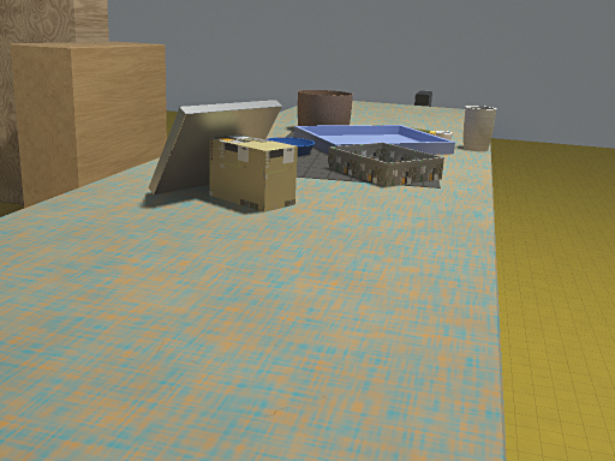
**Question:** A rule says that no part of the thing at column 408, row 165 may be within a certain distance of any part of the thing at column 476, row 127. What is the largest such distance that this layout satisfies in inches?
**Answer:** 9 inches

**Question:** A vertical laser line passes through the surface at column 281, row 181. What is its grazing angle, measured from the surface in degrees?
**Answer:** 0°

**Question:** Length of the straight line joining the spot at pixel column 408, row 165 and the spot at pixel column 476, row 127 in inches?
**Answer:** 14 inches

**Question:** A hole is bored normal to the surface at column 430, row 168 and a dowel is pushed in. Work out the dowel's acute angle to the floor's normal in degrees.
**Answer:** 90°

